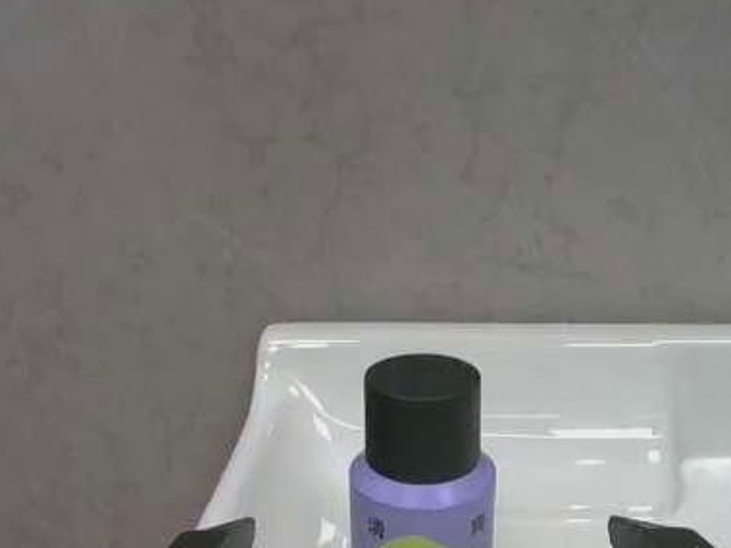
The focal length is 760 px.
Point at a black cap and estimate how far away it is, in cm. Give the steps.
Pixel: (422, 397)
Opposite edges: (422, 354), (422, 483)
Size in pixels = 483 - 354 = 129 px
Actual size ≈ 3.7 cm
Distance from the camera = focal length × actual size / size in pixels = 760 × 3.7 / 129 = 21.8 cm
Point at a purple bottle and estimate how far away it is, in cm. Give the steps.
Pixel: (422, 477)
Opposite edges: (351, 474), (495, 474)
Size in pixels = 495 - 351 = 144 px
Actual size ≈ 4.1 cm
Distance from the camera = focal length × actual size / size in pixels = 760 × 4.1 / 144 = 21.6 cm
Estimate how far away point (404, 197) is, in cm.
38.8
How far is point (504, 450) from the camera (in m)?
0.372
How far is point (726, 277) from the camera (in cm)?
39.7
